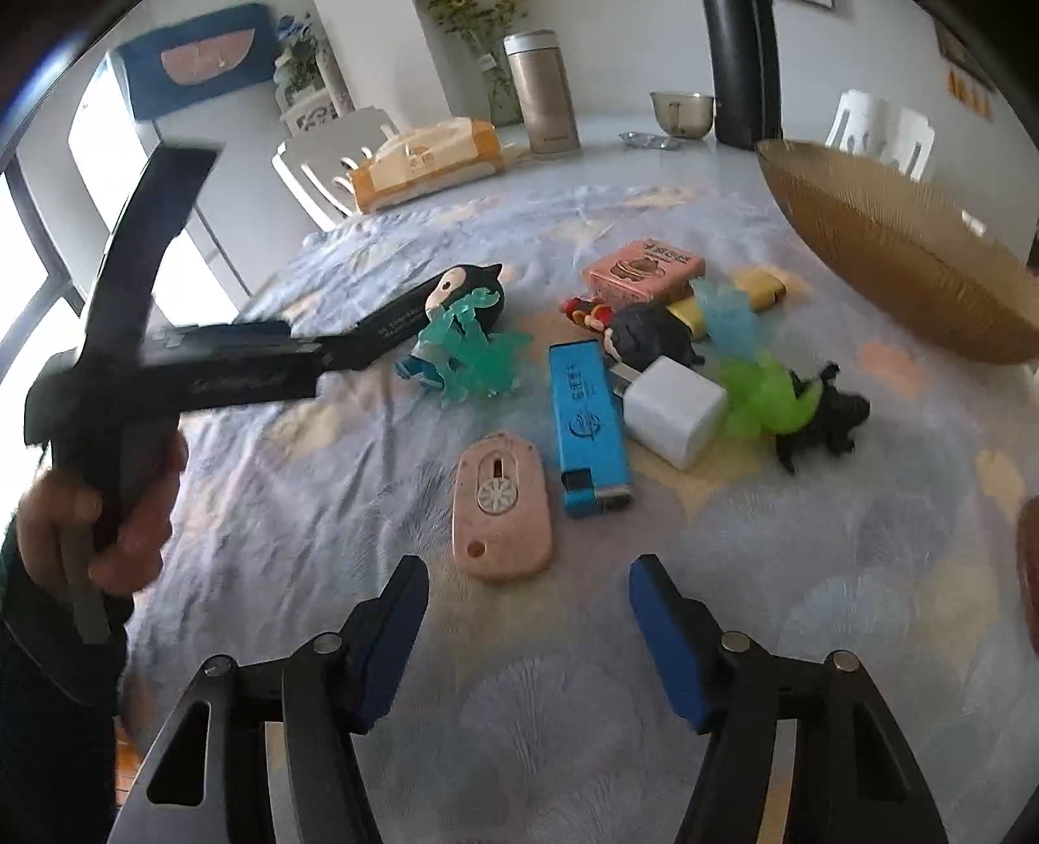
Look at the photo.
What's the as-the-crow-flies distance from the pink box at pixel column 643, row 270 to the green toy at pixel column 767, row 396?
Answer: 103 mm
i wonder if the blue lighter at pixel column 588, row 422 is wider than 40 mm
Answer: nope
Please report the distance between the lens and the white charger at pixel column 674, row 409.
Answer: 123 mm
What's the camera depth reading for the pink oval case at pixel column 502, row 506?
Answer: 134 mm
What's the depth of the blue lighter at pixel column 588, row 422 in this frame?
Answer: 145 mm
